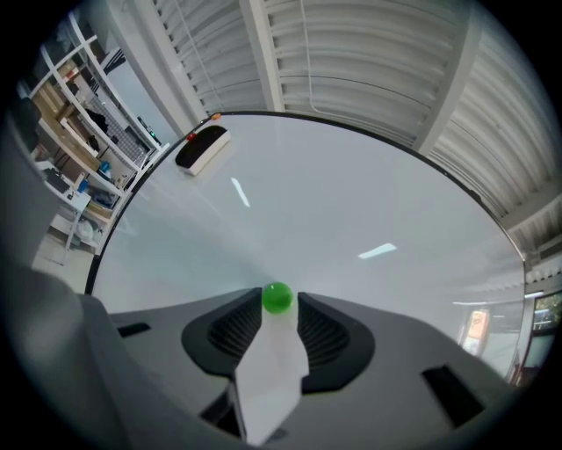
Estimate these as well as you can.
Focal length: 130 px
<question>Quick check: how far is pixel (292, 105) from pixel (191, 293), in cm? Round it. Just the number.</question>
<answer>188</answer>
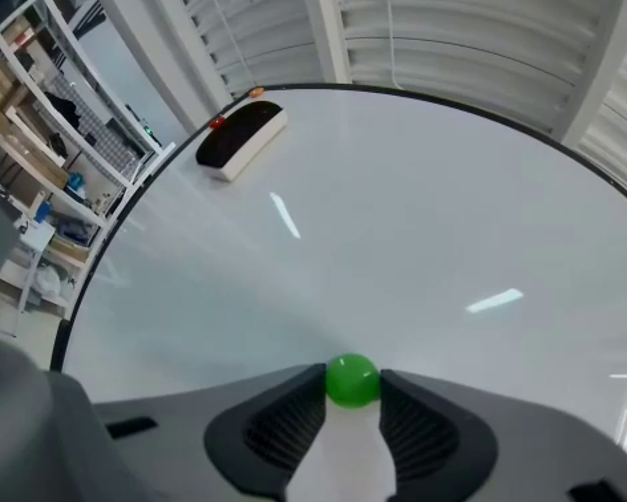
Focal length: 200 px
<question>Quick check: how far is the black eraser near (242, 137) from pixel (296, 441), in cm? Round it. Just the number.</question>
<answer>26</answer>
